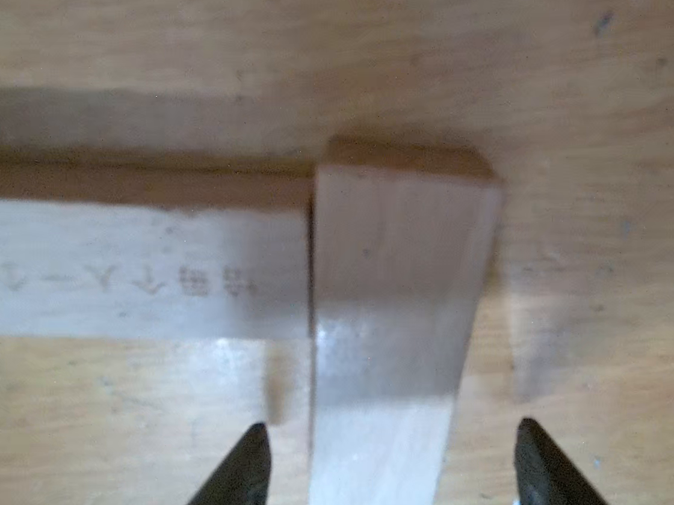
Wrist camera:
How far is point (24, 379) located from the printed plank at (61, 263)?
Approximately 1.8 inches

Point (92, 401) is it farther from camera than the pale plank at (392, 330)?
Yep

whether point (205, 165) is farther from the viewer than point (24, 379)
Nope

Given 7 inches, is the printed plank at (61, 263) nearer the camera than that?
Yep

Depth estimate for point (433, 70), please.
Approximately 2.5 inches

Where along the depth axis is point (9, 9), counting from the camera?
Approximately 2.5 inches

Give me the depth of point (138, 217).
Approximately 2.6 inches

